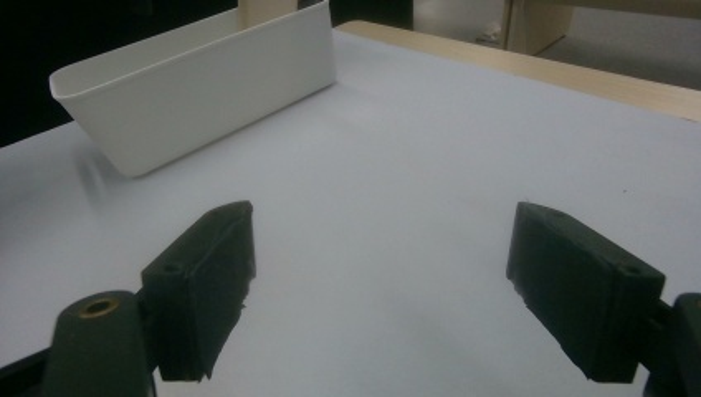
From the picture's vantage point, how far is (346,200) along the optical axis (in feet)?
0.932

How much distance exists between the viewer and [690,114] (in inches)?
13.05

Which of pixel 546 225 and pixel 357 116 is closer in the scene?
pixel 546 225

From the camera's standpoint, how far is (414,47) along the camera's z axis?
550mm

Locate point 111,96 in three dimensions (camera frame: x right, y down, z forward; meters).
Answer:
(-0.202, -0.086, 0.302)

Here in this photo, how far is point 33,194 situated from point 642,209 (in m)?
0.529

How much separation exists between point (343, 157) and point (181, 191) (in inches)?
5.95

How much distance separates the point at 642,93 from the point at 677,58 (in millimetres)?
1857

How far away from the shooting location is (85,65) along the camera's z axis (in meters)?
0.354

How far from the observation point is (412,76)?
425mm

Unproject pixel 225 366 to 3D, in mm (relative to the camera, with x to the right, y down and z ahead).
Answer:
(-70, 95, 201)

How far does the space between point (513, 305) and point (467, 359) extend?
0.043 metres

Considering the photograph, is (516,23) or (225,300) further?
(516,23)

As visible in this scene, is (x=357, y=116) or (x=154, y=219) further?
(x=357, y=116)

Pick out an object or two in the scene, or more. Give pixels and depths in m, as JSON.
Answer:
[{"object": "bare white desk", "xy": [397, 191], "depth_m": 0.285}, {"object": "white bin", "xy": [199, 81], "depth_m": 0.338}]

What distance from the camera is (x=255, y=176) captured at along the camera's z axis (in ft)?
1.075

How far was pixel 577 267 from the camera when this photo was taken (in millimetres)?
71

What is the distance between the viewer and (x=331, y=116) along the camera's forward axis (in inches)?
15.11
